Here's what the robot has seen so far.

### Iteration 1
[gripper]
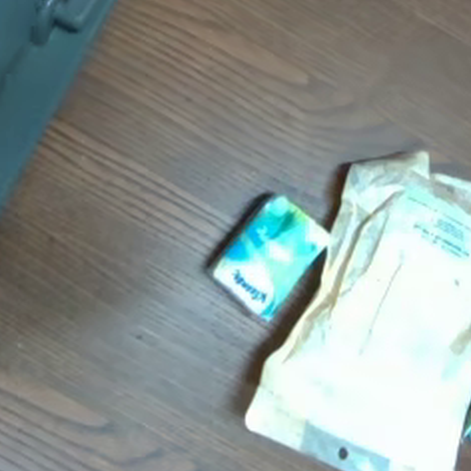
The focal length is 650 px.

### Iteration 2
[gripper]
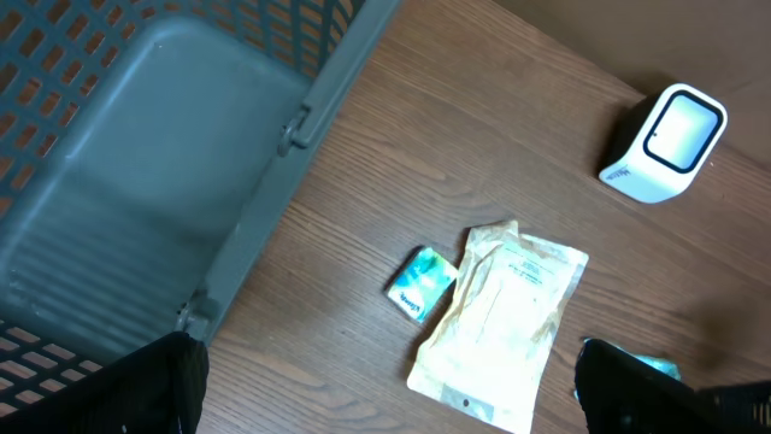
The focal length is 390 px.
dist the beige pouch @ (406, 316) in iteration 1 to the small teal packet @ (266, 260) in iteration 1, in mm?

Roughly 103 mm in a straight line.

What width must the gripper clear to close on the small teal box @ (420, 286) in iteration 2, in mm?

51 mm or so.

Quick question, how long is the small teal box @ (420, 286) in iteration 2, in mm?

Around 73 mm long.

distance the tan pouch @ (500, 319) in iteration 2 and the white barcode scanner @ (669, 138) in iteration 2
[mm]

Somewhere around 296 mm.

